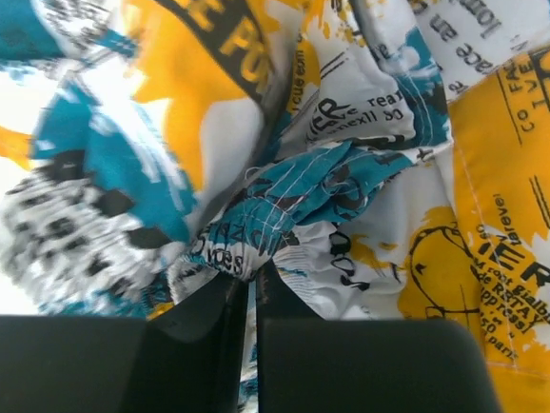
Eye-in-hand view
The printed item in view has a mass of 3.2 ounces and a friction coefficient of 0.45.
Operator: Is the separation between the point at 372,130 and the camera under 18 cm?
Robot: Yes.
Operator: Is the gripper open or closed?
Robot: The gripper is closed.
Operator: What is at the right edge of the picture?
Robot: Yellow cloth with black lettering
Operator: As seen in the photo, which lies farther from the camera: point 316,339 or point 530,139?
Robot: Of point 316,339 and point 530,139, the one sitting further away is point 530,139.
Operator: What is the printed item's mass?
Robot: 3.2 ounces
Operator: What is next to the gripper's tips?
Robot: Fabric
